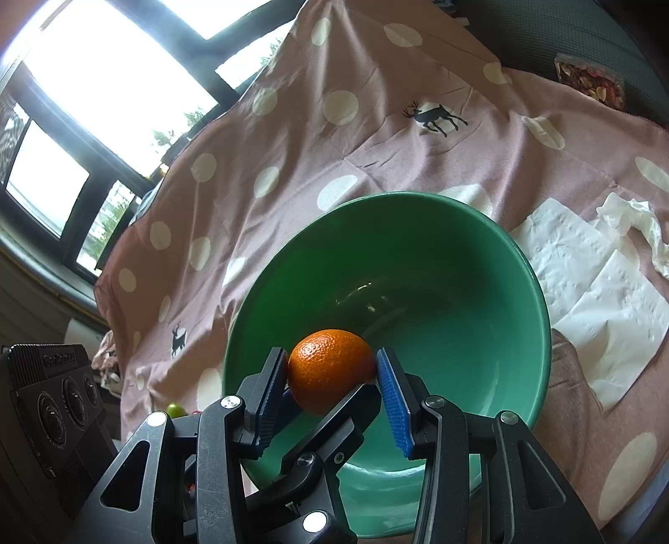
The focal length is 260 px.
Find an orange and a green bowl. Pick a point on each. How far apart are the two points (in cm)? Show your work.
Orange: pixel (330, 369), depth ~ 10.9 cm
Green bowl: pixel (502, 267), depth ~ 11.3 cm
Difference in the image plane ~ 10.0 cm
Depth difference = 11.3 - 10.9 = 0.4 cm
Straight-line distance = sqrt(difference in the image plane**2 + depth difference**2) = sqrt(10.0**2 + 0.4**2) = 10.0 cm
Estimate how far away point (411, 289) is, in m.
0.202
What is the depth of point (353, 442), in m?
0.086
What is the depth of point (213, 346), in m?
0.316
